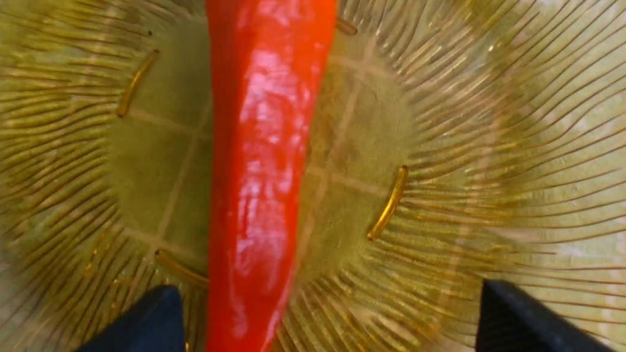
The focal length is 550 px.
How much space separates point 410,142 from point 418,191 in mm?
17

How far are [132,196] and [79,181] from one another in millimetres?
20

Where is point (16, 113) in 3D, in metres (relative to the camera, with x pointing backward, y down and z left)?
(-0.192, -0.022, 0.103)

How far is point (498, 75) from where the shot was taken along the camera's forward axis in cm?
18.1

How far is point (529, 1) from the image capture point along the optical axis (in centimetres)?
17.2

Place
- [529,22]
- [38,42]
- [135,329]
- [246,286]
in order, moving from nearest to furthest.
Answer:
[135,329], [246,286], [529,22], [38,42]

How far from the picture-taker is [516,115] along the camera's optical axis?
0.177 meters

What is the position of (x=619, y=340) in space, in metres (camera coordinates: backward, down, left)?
(-0.137, 0.041, -0.076)

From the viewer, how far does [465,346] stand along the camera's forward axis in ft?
0.520

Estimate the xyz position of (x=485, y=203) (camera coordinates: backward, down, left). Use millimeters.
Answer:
(-174, 9, -54)

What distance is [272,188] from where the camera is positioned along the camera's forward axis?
15.5 centimetres

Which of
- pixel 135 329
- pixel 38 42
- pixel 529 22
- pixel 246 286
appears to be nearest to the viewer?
pixel 135 329

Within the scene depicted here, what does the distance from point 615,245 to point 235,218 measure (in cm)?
10.2

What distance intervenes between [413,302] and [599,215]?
0.058 metres

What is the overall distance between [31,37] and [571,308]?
19.3 cm

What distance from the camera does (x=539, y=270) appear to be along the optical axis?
0.523ft

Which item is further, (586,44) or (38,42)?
(38,42)

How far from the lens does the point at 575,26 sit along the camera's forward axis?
0.541 ft

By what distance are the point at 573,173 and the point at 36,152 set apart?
17.5 centimetres

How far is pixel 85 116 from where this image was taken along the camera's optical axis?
195 millimetres

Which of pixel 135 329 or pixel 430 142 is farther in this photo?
pixel 430 142

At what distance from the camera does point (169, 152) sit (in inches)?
7.47

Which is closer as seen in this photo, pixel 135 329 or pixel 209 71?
pixel 135 329
